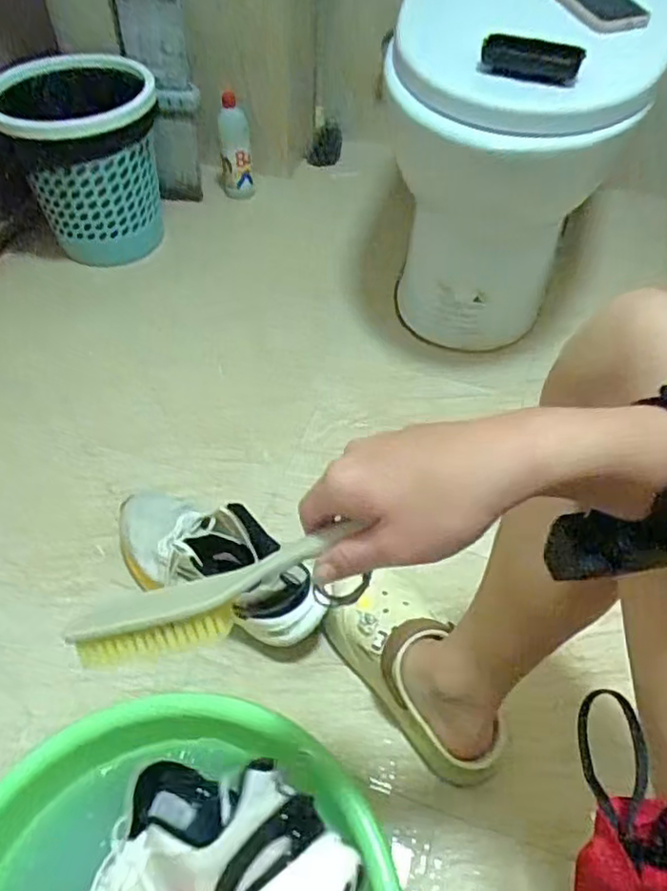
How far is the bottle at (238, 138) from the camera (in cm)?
127.5
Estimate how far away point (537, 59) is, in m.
0.722
